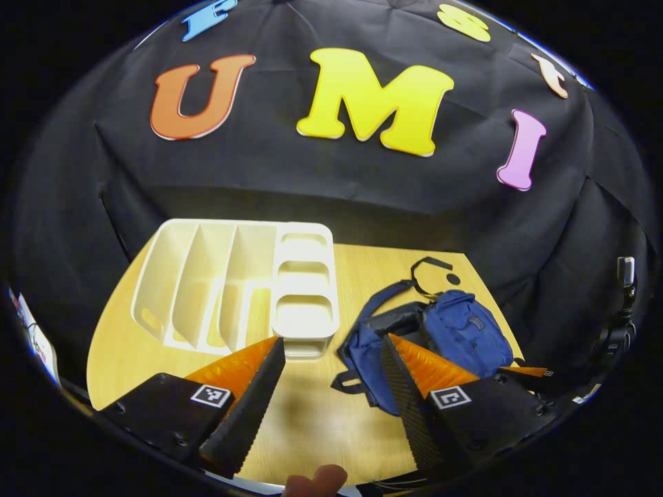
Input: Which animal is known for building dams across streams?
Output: The beaver is known for building dams across streams.
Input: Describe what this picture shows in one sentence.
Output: A wide-angle view past a gripper's two fingers shows a light wooden table holding a cream divided tray and a blue bag, with colourful letters on a black cloth behind.
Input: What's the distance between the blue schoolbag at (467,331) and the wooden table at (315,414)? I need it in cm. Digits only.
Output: 34.2
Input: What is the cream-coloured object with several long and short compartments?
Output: It is a divided organizer tray, like one used for cutlery.
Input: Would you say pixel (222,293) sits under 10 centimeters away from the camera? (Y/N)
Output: N.
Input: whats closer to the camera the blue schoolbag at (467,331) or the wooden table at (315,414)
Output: wooden table
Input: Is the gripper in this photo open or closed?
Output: It is open.
